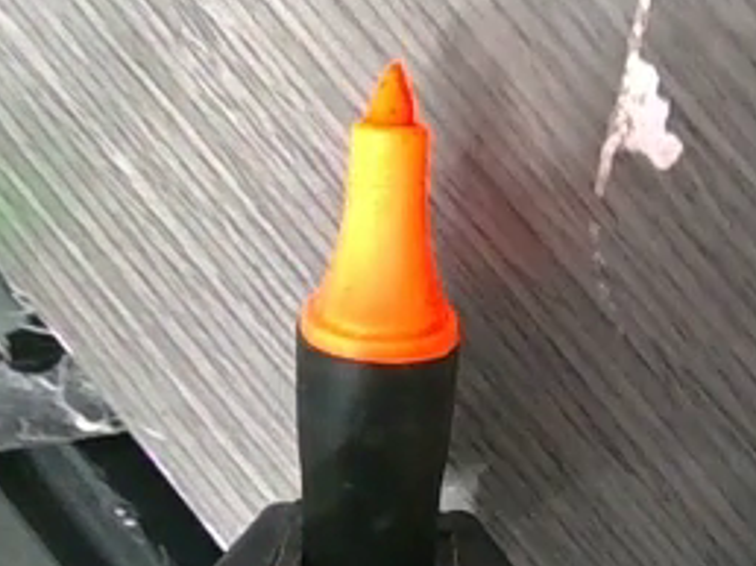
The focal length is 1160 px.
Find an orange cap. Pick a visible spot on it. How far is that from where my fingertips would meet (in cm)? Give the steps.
Where the fingertips would meet: pixel (368, 532), depth ~ 14.9 cm
Orange cap: pixel (379, 306), depth ~ 11.2 cm
Forward = object depth - fingertip depth = 11.2 - 14.9 = -3.7 cm
Right of the fingertips ~ 0.2 cm
Down from the fingertips ~ -2.6 cm
Distance = sqrt(forward**2 + right**2 + down**2) = sqrt((-3.7)**2 + 0.2**2 + (-2.6)**2) = 4.5 cm
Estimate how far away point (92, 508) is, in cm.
19.6
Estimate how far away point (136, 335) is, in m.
0.172
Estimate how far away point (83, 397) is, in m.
0.189
